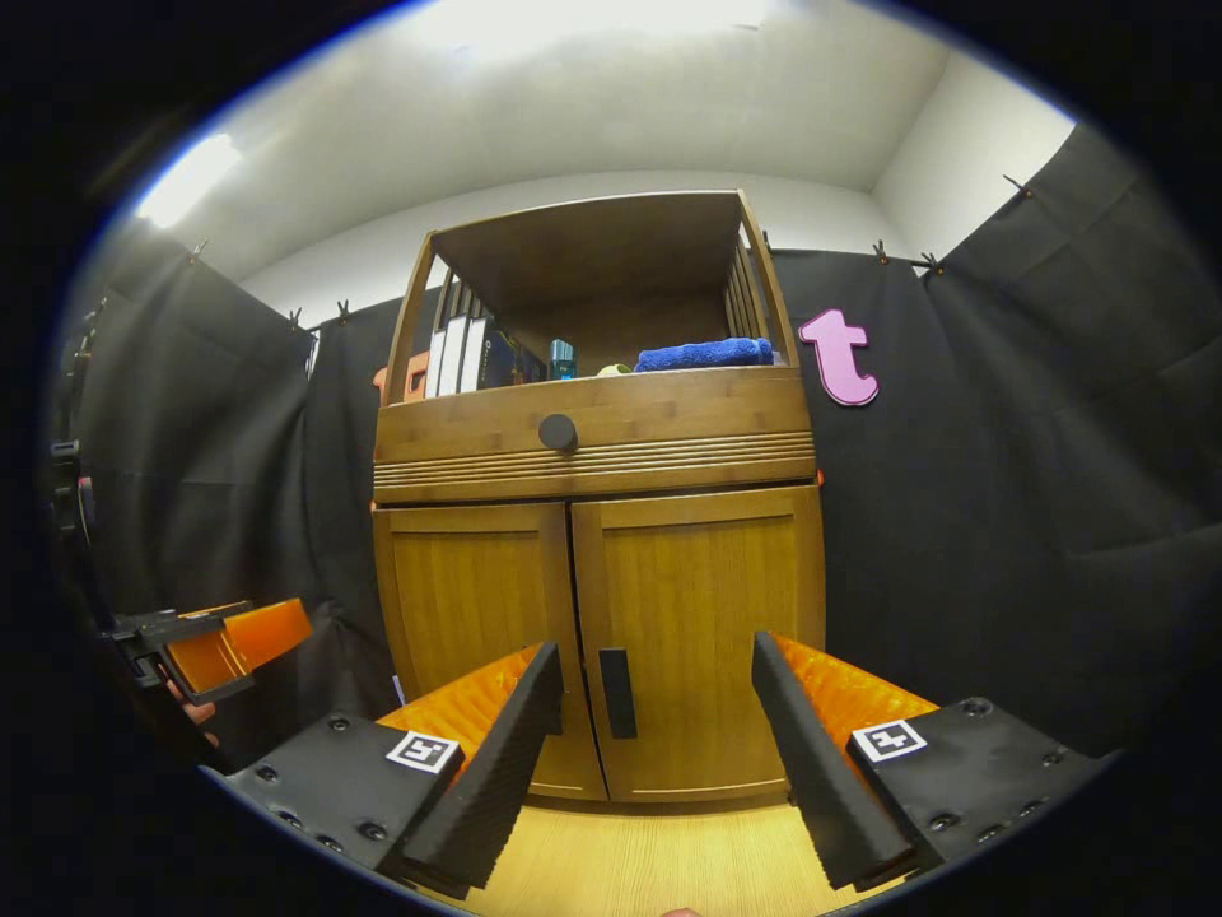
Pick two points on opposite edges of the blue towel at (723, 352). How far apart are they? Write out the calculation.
Real size ~ 18.0 cm
Edges: (638, 358), (773, 349)
Apparent size = sqrt((773 - 638)**2 + (358 - 349)**2) = 135 px
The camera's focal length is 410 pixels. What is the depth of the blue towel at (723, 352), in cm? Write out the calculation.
Depth = focal length * real size / apparent size = 410 * 18.0 / 135 = 54.7 cm
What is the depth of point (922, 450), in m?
0.856
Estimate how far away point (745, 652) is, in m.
0.411
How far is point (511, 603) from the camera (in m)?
0.442
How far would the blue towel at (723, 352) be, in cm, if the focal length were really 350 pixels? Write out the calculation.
Depth = focal length * real size / apparent size = 350 * 18.0 / 135 = 46.7 cm
